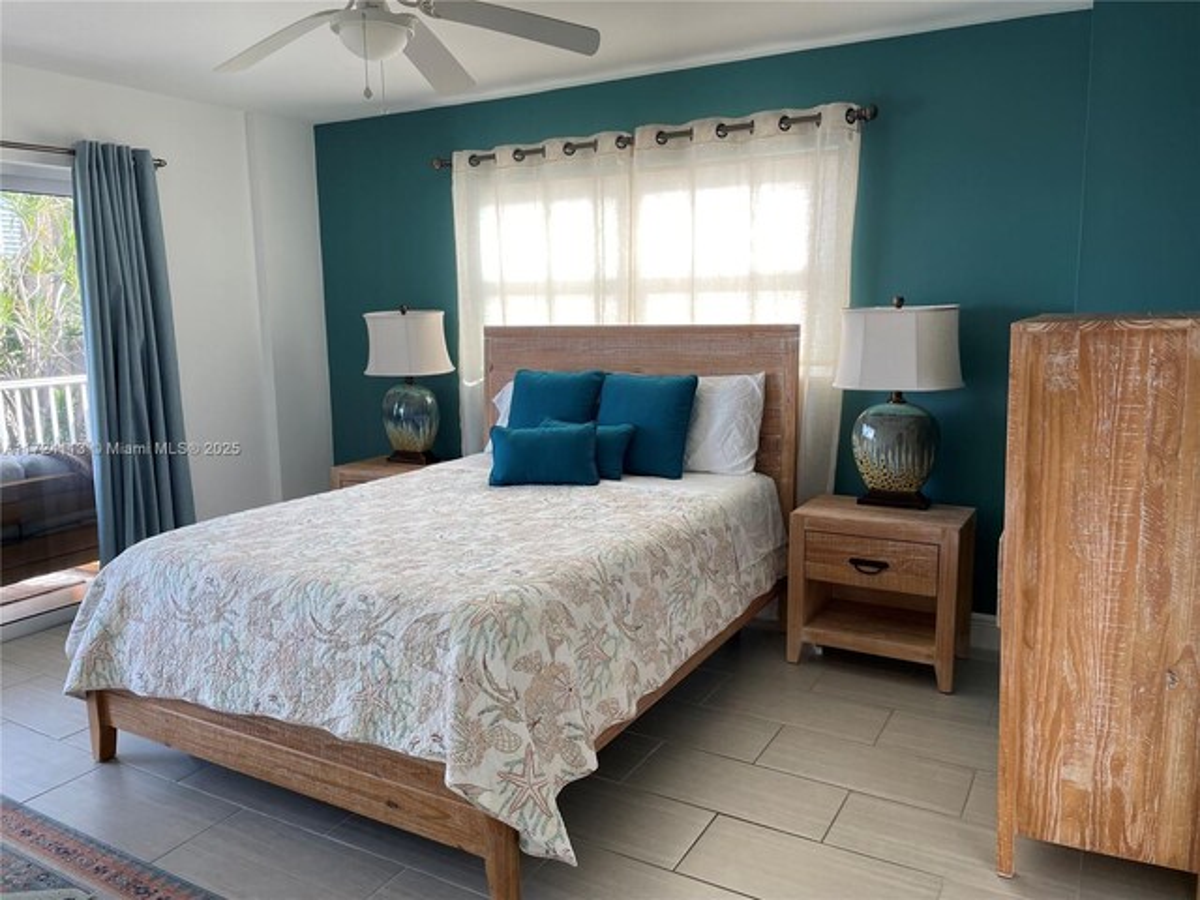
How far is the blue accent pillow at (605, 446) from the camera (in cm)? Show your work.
Edge pixels: (542, 426), (634, 432)
Physical size ≈ 36.4 cm
Size in pixels = √((634 − 542)² + (432 − 426)²) = 92 px
Focal length ≈ 870 px
Depth = focal length × physical size / size in pixels = 870 × 36.4 / 92 = 344.2 cm
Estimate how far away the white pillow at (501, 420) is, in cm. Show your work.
Edge pixels: (501, 387), (490, 454)
Physical size ≈ 32.9 cm
Size in pixels = √((501 − 490)² + (454 − 387)²) = 68 px
Depth = focal length × physical size / size in pixels = 870 × 32.9 / 68 = 420.9 cm
